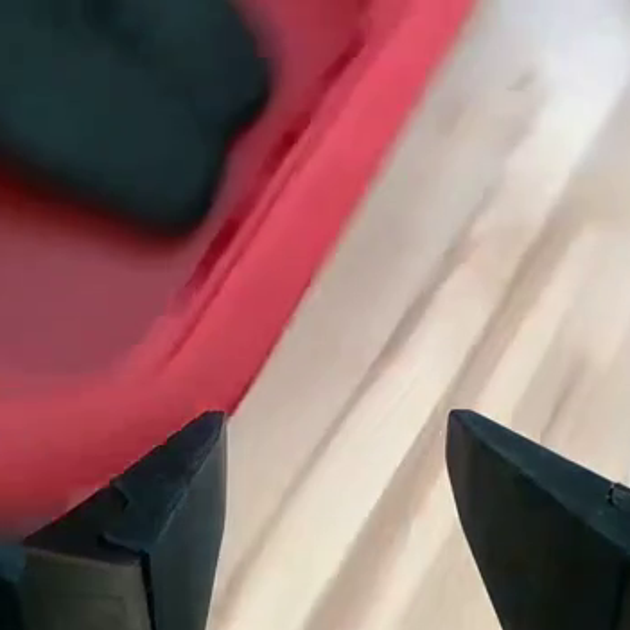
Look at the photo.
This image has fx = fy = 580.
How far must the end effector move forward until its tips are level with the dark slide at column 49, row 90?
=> 8.0 in
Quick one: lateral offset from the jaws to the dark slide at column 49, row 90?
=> Left by 4.9 in
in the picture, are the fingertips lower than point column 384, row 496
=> No
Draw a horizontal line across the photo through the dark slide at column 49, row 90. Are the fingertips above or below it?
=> Below
